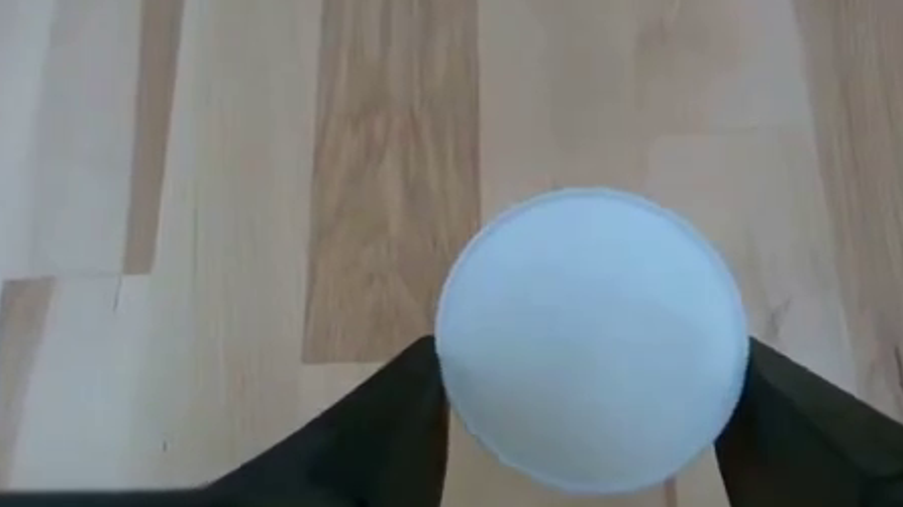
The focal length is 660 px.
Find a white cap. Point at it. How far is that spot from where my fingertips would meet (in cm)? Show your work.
Where the fingertips would meet: pixel (570, 363), depth ≈ 10.9 cm
White cap: pixel (590, 338), depth ≈ 9.3 cm
Ahead = object depth - fingertip depth = 9.3 - 10.9 = -1.6 cm
Right of the fingertips ≈ 0.1 cm
Down from the fingertips ≈ -0.6 cm
Distance = √(ahead² + right² + down²) = √((-1.6)² + 0.1² + (-0.6)²) = 1.7 cm
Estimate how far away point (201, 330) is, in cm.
17.0
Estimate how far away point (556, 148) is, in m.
0.173
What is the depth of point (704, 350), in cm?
9.1
